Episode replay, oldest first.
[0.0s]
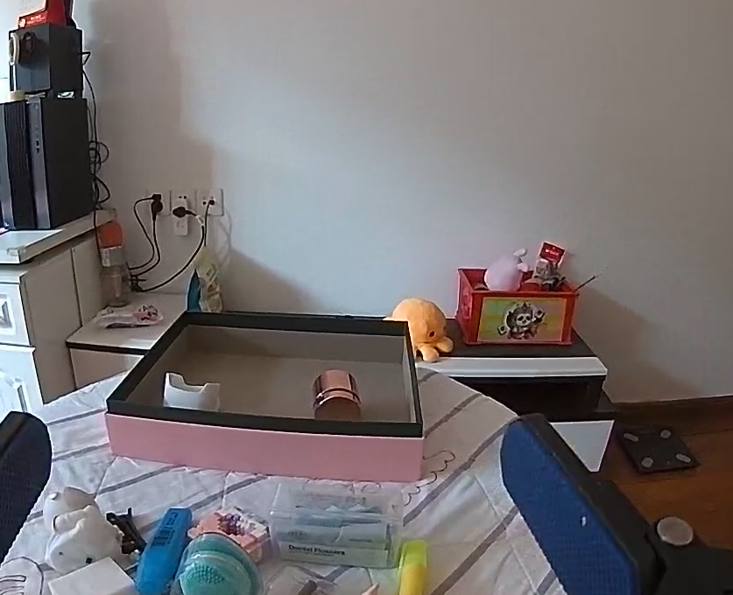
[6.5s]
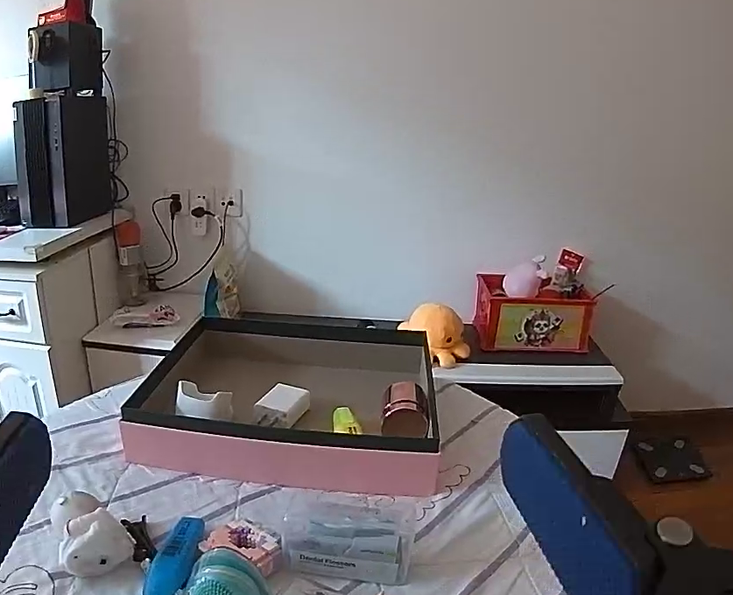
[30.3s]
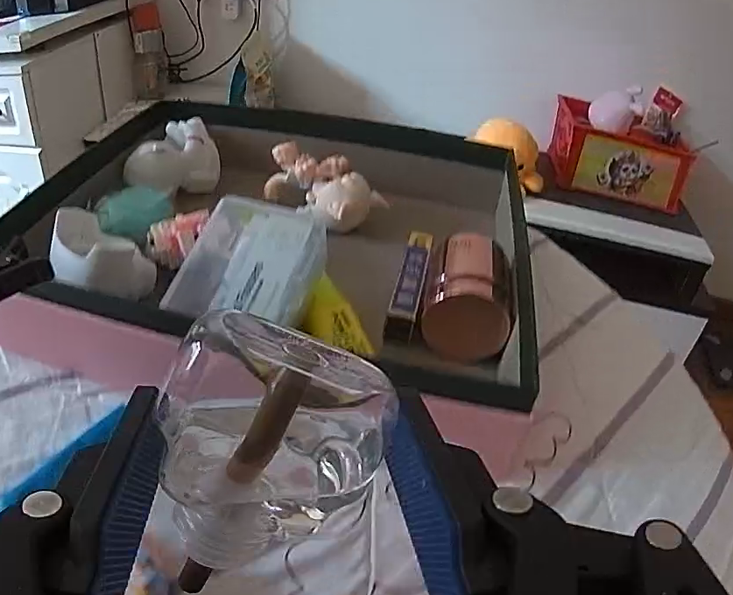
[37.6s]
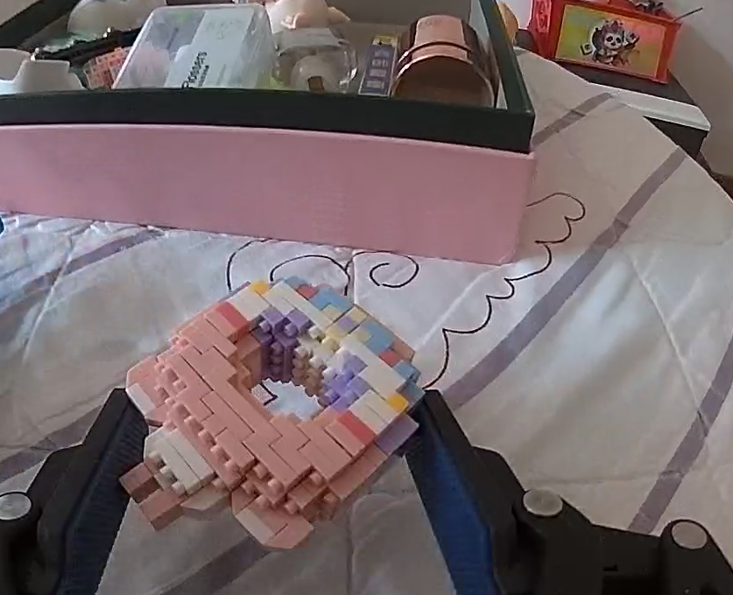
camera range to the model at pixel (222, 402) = 0.10 m
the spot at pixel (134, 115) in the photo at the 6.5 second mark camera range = 1.54 m
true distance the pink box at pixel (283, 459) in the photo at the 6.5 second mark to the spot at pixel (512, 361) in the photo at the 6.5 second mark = 1.11 m
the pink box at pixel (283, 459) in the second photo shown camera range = 0.44 m
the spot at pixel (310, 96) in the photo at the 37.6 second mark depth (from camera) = 0.16 m
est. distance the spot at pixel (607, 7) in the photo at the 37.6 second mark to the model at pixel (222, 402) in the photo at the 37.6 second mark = 1.23 m
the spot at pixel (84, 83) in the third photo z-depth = 1.06 m
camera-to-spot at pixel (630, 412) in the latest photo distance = 0.15 m
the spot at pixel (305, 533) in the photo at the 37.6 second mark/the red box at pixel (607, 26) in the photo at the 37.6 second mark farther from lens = the red box at pixel (607, 26) in the photo at the 37.6 second mark
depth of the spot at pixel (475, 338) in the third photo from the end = 1.57 m
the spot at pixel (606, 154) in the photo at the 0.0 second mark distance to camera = 1.58 m
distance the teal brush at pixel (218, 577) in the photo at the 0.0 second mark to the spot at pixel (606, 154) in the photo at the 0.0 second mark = 1.68 m
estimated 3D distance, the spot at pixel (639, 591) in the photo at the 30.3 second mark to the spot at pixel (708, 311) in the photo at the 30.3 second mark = 1.31 m
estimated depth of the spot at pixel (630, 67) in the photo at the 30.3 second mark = 1.18 m
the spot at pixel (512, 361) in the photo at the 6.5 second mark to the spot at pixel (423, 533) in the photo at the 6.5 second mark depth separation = 1.04 m
